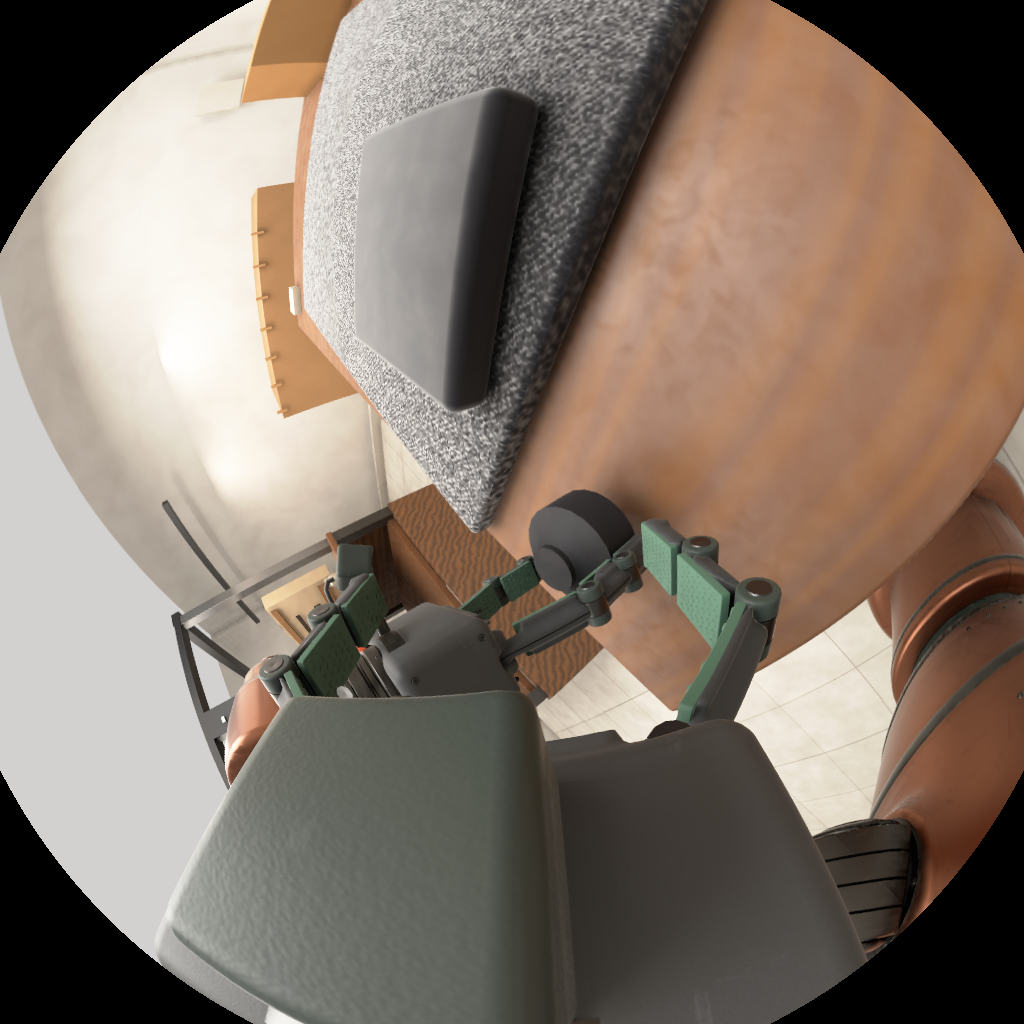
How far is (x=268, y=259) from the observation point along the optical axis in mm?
937

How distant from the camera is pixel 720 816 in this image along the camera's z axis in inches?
0.94

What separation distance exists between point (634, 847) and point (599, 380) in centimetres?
29.2

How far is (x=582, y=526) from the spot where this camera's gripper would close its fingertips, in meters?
0.094

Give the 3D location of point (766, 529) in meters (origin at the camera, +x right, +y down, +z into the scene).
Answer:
(0.187, 0.013, 0.206)

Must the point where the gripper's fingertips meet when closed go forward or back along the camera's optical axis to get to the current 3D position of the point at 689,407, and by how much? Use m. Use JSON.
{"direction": "forward", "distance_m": 0.050}

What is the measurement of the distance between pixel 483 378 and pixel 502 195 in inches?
6.52

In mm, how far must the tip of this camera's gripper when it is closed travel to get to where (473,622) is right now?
34

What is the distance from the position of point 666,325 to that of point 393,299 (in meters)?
0.263

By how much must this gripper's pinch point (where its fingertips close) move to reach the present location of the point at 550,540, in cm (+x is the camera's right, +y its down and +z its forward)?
(3.2, -0.8, 9.2)

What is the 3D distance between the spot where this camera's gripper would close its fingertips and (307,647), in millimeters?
100

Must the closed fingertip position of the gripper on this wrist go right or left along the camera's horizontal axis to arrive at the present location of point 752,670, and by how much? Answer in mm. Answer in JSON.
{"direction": "right", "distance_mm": 66}

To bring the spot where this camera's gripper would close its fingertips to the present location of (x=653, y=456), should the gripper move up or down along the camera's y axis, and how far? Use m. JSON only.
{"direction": "up", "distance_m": 0.075}

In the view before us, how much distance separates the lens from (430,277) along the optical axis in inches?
9.40

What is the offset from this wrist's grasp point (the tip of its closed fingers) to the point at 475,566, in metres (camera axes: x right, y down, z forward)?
(-0.190, 0.257, 1.629)

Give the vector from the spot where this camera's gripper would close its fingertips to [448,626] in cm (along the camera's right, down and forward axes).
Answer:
(-3.3, 3.3, 1.1)

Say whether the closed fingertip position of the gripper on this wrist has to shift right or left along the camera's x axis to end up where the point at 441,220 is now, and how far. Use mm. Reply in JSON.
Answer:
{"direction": "left", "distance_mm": 53}

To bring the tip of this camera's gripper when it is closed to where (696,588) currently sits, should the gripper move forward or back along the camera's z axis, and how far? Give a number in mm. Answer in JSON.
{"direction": "back", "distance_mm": 62}

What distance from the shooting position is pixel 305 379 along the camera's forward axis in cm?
148.3

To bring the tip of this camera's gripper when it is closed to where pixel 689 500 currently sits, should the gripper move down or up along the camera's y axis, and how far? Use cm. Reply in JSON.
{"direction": "up", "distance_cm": 3.9}
